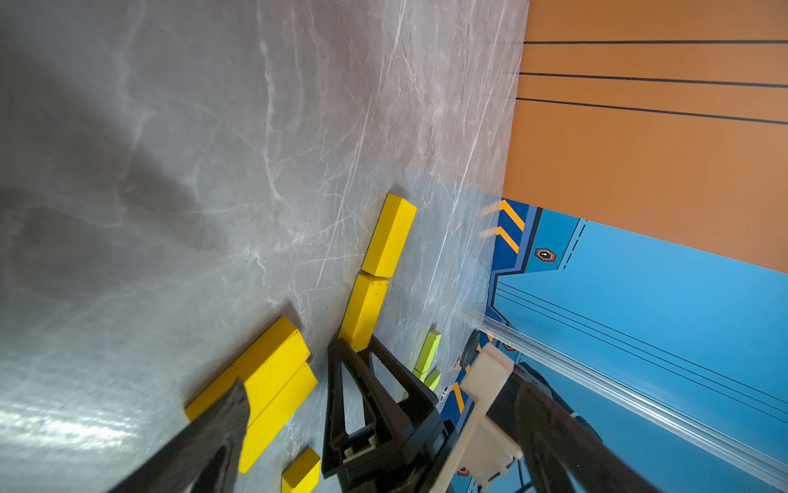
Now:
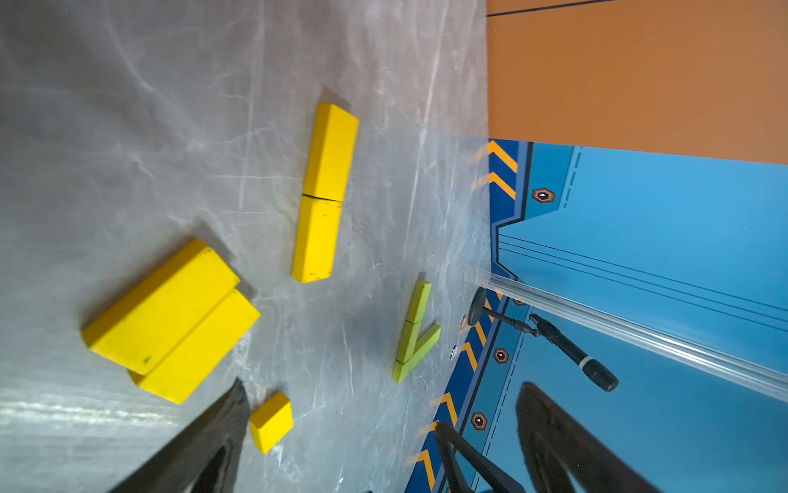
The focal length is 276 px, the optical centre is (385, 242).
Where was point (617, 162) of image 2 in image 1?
[618, 238]
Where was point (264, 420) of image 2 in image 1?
[296, 481]
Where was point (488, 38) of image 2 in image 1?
[514, 116]
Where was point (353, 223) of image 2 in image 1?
[392, 286]
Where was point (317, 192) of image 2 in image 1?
[375, 273]
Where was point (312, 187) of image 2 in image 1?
[373, 268]
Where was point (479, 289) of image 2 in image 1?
[474, 331]
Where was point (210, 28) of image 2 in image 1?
[329, 143]
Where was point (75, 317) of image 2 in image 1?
[183, 397]
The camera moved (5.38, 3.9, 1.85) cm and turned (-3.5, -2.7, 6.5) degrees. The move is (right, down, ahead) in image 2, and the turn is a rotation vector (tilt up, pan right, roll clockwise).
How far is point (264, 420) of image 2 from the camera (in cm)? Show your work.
Match in image 1: (296, 481)
Lens distortion: small, but non-square pixels can throw off triangulation
Estimated depth ≈ 21.4 cm
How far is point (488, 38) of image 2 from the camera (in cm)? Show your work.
Match in image 1: (514, 116)
Lens distortion: small, but non-square pixels can throw off triangulation
Estimated depth ≈ 40.7 cm
